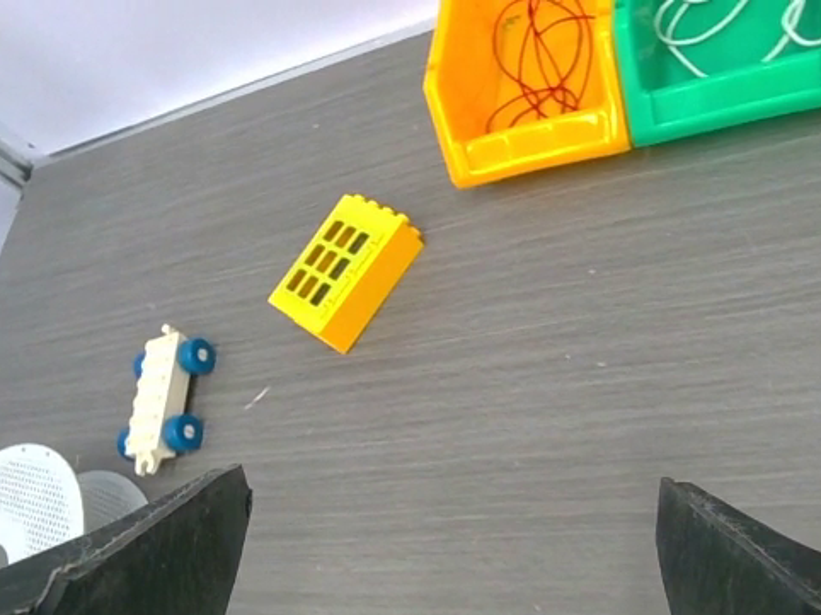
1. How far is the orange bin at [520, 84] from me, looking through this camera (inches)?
Around 20.9 inches
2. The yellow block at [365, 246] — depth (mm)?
Around 498 millimeters
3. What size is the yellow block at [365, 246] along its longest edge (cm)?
Around 9.9 centimeters
